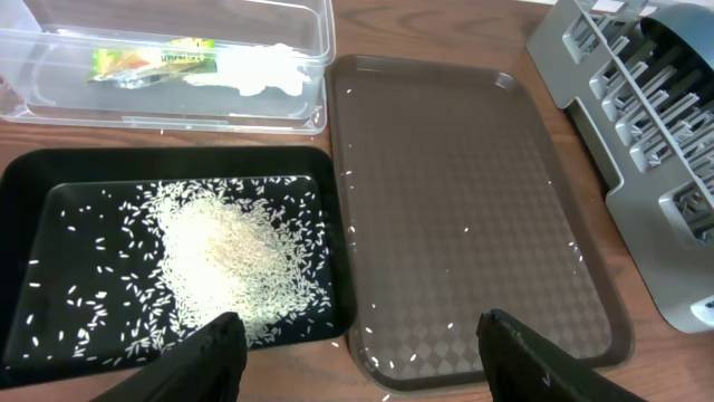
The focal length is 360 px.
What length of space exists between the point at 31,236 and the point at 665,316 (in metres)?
0.633

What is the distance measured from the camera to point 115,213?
328 mm

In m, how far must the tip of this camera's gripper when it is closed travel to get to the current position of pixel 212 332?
0.036

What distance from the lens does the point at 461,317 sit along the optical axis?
0.350m

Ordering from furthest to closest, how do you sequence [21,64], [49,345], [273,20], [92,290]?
[273,20] → [21,64] → [92,290] → [49,345]

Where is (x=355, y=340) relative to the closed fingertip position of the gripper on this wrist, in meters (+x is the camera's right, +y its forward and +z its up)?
(-0.003, 0.222, -0.087)

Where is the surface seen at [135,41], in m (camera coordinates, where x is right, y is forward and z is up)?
(-0.192, 0.307, 0.137)

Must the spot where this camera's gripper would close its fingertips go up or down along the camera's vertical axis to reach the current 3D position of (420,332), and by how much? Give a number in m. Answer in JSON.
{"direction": "down", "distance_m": 0.087}

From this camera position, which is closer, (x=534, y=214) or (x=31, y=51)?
(x=31, y=51)

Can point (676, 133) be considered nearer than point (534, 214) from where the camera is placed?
No

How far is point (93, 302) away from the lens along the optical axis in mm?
289

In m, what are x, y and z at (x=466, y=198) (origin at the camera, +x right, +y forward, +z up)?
(0.125, 0.422, 0.004)

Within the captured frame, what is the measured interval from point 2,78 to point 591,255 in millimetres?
634

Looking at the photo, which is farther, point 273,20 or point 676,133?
point 676,133

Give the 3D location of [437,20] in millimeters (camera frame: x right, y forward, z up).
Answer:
(129, 594, 298)

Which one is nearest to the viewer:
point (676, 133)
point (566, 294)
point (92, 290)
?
point (92, 290)

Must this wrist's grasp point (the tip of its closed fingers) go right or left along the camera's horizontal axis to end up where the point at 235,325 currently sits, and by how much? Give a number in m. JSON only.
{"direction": "left", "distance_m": 0.030}

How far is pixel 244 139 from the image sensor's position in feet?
1.309

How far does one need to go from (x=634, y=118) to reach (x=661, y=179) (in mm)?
85

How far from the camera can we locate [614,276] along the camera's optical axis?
41.5cm

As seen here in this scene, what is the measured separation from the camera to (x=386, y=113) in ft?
1.517

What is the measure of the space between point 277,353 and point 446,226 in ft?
0.706

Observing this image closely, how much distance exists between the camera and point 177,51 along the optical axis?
0.324m

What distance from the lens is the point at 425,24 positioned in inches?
22.92

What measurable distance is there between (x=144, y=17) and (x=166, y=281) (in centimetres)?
34.5

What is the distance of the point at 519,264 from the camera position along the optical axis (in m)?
0.393

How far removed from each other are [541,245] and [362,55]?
330 millimetres
